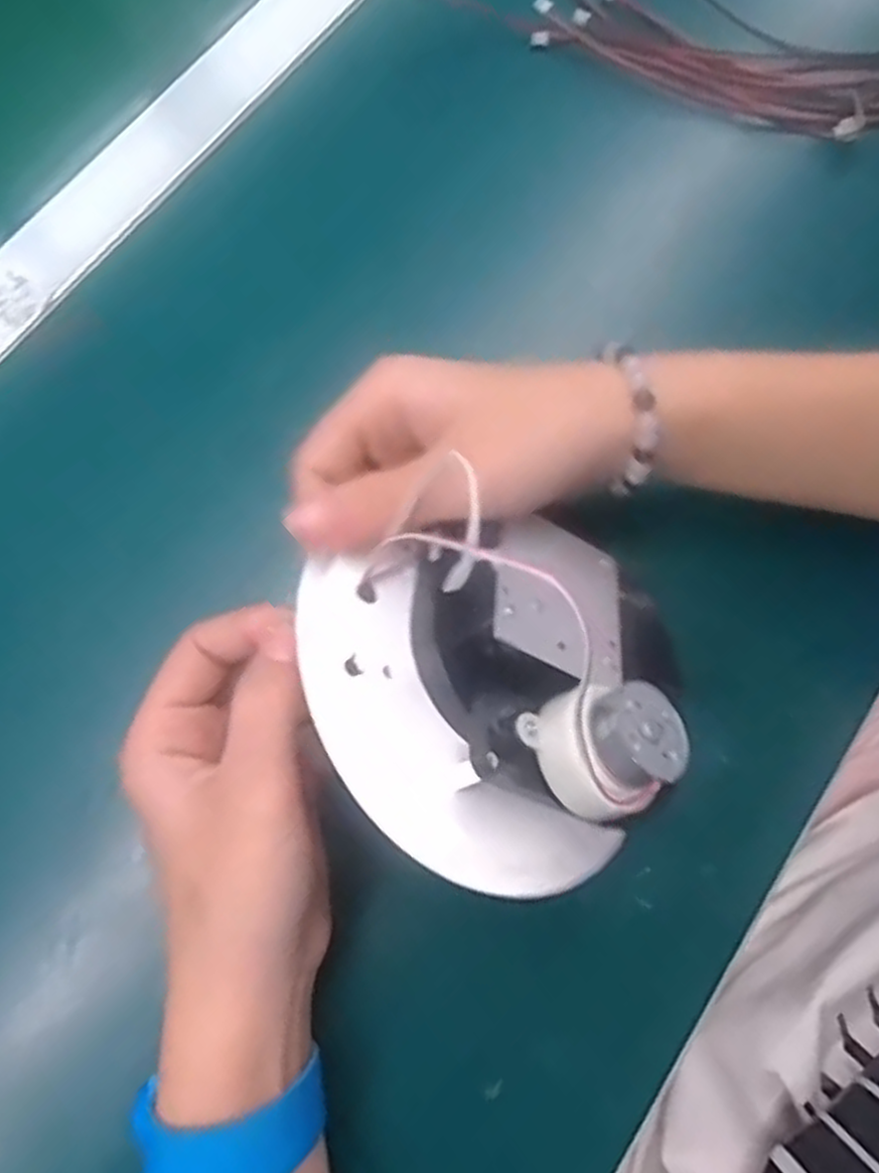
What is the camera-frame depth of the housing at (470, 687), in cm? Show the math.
Edge pixels: (308, 711), (680, 711)
Actual size parallel to the image plane ≈ 10.0 cm
Size in pixels = 680 - 308 = 372 px
Focal length ≈ 770 px
Depth = focal length · actual size / size in pixels = 770 · 10.0 / 372 = 20.7 cm
